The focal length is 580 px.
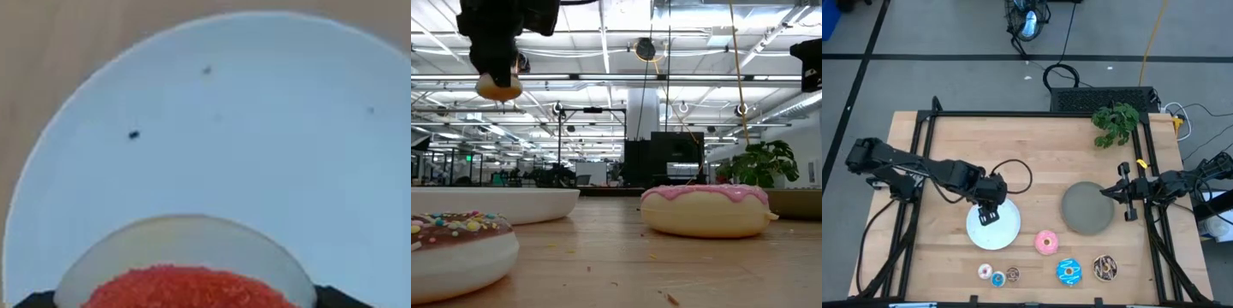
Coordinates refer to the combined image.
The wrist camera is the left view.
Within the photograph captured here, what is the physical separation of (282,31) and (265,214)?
0.237 feet

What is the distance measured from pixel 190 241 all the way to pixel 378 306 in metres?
0.177

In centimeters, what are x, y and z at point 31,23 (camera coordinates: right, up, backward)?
(-7.0, 5.2, -22.6)

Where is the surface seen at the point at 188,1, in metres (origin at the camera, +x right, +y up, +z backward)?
(-0.008, 0.061, -0.237)

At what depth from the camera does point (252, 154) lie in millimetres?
237

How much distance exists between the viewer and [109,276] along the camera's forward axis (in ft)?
0.284

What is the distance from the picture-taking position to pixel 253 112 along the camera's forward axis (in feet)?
0.775

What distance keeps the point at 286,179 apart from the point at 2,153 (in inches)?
4.55

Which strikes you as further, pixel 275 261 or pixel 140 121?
pixel 140 121

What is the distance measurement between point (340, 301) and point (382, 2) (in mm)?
181

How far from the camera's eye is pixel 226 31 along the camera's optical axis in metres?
0.225

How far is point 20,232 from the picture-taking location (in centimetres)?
20.8

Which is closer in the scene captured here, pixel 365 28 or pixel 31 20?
pixel 31 20

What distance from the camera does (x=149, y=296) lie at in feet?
0.272

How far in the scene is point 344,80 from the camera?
9.35 inches

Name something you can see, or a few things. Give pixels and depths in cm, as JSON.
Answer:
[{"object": "round white plate", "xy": [261, 144], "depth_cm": 23.7}]

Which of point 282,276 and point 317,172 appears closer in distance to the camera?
point 282,276

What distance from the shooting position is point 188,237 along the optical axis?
0.301 feet
